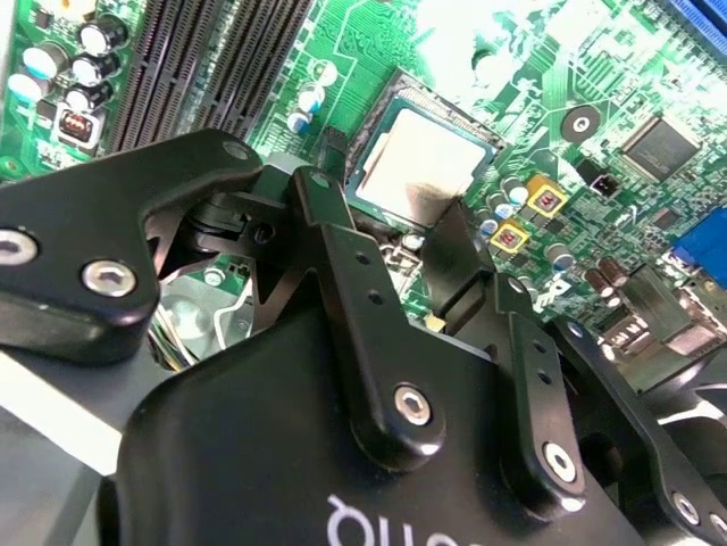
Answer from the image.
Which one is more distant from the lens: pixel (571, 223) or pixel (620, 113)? pixel (571, 223)
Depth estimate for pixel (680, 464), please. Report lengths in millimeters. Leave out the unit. 97
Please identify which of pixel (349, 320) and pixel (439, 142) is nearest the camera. pixel (349, 320)
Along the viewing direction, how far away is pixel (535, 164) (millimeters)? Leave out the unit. 151
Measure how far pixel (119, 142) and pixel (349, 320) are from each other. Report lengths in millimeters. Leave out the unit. 107
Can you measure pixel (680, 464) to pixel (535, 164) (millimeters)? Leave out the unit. 95
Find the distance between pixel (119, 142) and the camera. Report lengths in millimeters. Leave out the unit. 138
